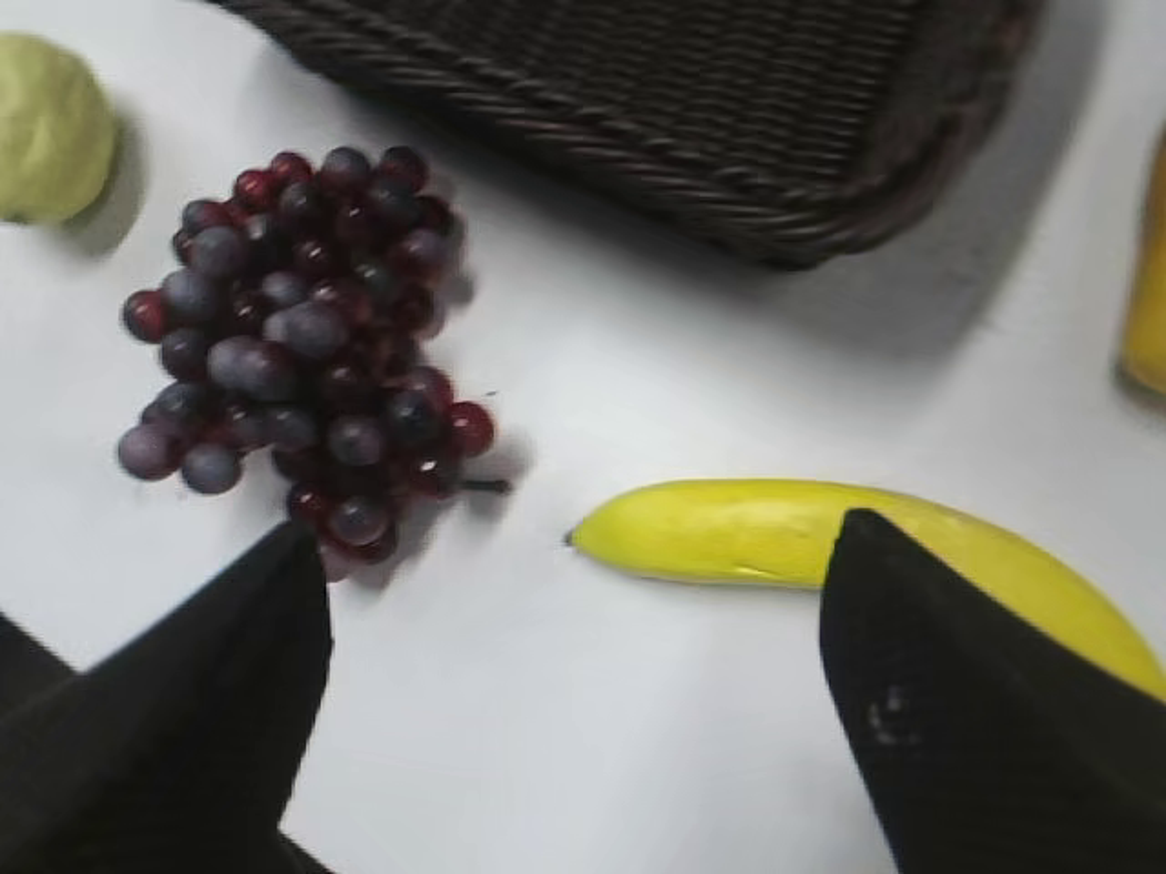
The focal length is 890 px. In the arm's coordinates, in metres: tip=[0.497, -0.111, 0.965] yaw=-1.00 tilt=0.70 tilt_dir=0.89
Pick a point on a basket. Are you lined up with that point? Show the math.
Basket: at (729, 111)
Spot straight below the gripper: (710, 606)
Offset right in the image ~ 0.015 m
Offset up in the image ~ 0.166 m
Image right, in the arm's axes = (cos(yaw), sin(yaw)) = (cos(-1.00), sin(-1.00)) = (0.540, -0.841)
Image up, in the arm's axes = (-sin(yaw), cos(yaw)) = (0.841, 0.540)
Move = offset right * image right + offset up * image up = 0.015 * (0.540, -0.841) + 0.166 * (0.841, 0.540) = (0.148, 0.077) m
Target = tip + move = (0.497, -0.111) + (0.148, 0.077) = (0.645, -0.034) m
Length of the move = sqrt(0.148**2 + 0.077**2) = 0.167 m
Lined up (within 0.02 m)? 0.167 >= 0.02, so no
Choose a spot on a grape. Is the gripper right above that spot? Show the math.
Grape: at (301, 346)
Spot straight below the gripper: (710, 606)
Offset right in the image ~ -0.111 m
Offset up in the image ~ 0.076 m
Image right, in the arm's axes = (cos(yaw), sin(yaw)) = (cos(-1.00), sin(-1.00)) = (0.540, -0.841)
Image up, in the arm's axes = (-sin(yaw), cos(yaw)) = (0.841, 0.540)
Move = offset right * image right + offset up * image up = -0.111 * (0.540, -0.841) + 0.076 * (0.841, 0.540) = (0.004, 0.134) m
Target = tip + move = (0.497, -0.111) + (0.004, 0.134) = (0.501, 0.023) m
Length of the move = sqrt(0.004**2 + 0.134**2) = 0.134 m
Lined up (within 0.02 m)? 0.134 >= 0.02, so no
